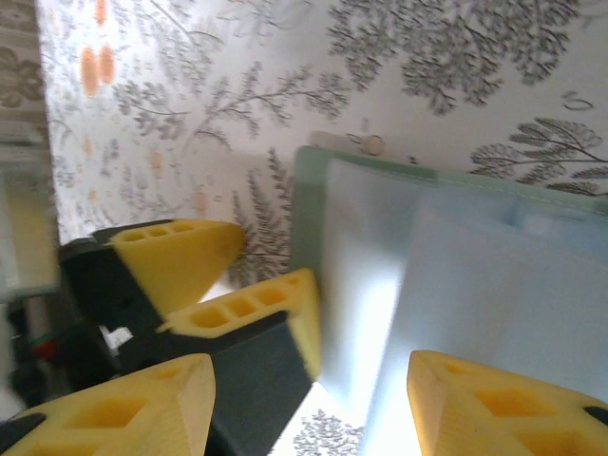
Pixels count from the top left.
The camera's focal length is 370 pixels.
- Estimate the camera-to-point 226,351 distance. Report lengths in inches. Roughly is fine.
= 4
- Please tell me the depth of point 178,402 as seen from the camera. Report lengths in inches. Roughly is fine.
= 3
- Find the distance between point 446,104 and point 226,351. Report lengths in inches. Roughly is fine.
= 4
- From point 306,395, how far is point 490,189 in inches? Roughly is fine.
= 4
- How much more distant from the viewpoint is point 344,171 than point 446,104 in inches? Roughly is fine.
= 1
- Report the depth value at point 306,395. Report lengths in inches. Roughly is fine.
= 5
